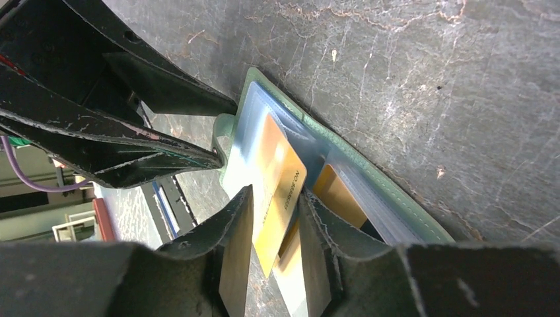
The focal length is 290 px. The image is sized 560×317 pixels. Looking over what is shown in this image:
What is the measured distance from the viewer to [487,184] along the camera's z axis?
0.323 feet

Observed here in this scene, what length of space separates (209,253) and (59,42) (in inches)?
6.74

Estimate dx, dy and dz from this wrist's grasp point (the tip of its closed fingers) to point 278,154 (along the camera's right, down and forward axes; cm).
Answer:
(0.1, -2.0, 0.2)

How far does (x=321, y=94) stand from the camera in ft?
0.489

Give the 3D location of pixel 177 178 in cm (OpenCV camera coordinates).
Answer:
(-11.7, 2.2, 32.8)

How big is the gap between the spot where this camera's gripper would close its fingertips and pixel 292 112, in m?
0.044

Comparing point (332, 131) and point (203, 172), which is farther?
point (203, 172)

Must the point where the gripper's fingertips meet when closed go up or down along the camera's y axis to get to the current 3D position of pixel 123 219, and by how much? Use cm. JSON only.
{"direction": "down", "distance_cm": 10.9}

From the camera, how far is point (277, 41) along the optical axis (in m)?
0.169

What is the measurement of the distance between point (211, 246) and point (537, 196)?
0.329 ft

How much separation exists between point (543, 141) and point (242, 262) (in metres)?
0.105

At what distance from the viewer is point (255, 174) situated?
0.178 metres

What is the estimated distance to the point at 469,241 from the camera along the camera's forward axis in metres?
0.105

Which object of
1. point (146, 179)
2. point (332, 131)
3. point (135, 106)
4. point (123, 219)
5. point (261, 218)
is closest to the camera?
point (332, 131)

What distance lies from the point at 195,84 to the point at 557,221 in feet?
0.622

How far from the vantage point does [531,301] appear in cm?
3.0

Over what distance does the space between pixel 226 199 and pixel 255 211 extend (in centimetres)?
7.3

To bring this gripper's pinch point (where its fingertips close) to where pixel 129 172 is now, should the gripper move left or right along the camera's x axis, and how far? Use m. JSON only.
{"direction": "left", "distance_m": 0.102}

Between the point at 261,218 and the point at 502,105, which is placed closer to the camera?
the point at 502,105

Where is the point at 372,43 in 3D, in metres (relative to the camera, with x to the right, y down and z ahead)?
(0.041, -0.051, 0.123)

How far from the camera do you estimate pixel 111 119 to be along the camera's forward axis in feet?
0.514

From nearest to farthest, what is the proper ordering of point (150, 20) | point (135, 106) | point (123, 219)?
point (135, 106)
point (150, 20)
point (123, 219)

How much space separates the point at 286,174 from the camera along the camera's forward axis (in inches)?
5.68

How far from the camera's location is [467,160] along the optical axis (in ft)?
0.334

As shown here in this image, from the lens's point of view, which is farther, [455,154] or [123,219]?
[123,219]

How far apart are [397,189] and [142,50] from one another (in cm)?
17.0

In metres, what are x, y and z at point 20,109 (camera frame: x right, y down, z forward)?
(-0.122, -0.023, 0.133)
